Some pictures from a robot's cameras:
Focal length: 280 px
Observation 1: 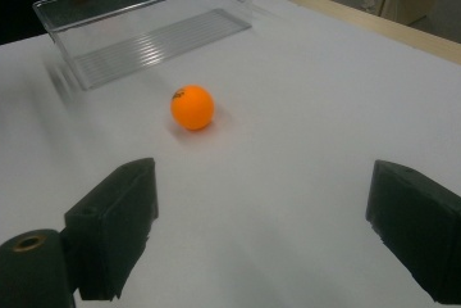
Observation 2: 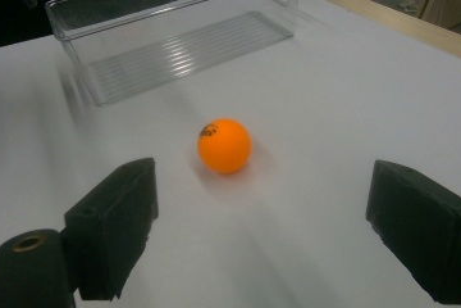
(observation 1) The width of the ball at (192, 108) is 3.9 centimeters.
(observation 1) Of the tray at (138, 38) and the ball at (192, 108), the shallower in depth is the ball.
